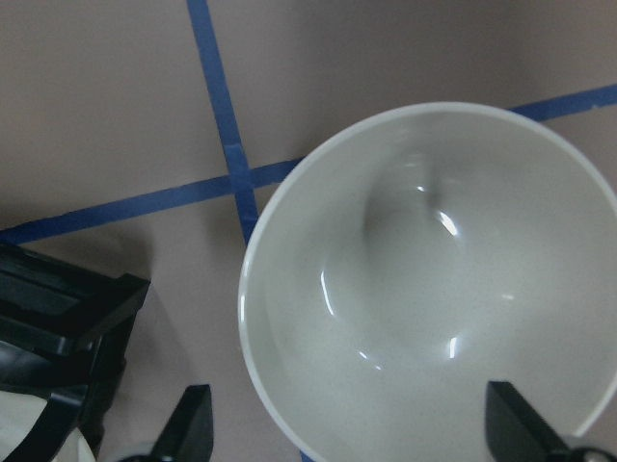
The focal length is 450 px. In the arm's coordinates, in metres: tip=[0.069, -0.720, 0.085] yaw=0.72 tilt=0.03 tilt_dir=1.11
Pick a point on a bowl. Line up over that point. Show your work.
Bowl: pixel (431, 257)
Spot straight below the gripper: (332, 331)
Offset right in the picture ≈ 0.053 m
Offset up in the picture ≈ 0.036 m
Picture right, in the arm's axes = (cos(yaw), sin(yaw)) = (cos(0.72), sin(0.72)) = (0.752, 0.659)
Picture up, in the arm's axes = (-sin(yaw), cos(yaw)) = (-0.659, 0.752)
Move = offset right × picture right + offset up × picture up = 0.053 × (0.752, 0.659) + 0.036 × (-0.659, 0.752) = (0.016, 0.062) m
New position = tip + move = (0.069, -0.720) + (0.016, 0.062) = (0.085, -0.658) m
Distance to move = √(0.016² + 0.062²) = 0.064 m
Already lined up (within 0.02 m)? 0.064 ≥ 0.02, so no
